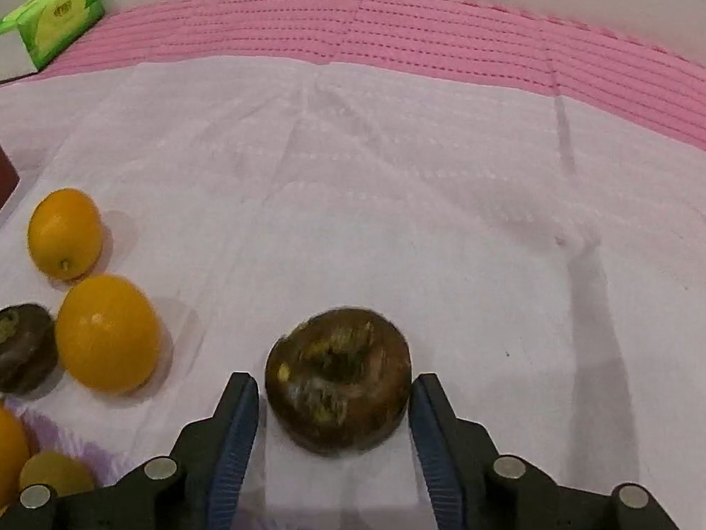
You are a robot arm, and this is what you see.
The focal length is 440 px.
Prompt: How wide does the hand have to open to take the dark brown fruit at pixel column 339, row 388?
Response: 4.0 cm.

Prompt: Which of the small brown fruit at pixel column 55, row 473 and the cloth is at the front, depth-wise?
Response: The small brown fruit.

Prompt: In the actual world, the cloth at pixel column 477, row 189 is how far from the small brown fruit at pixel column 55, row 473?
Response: 19.2 cm.

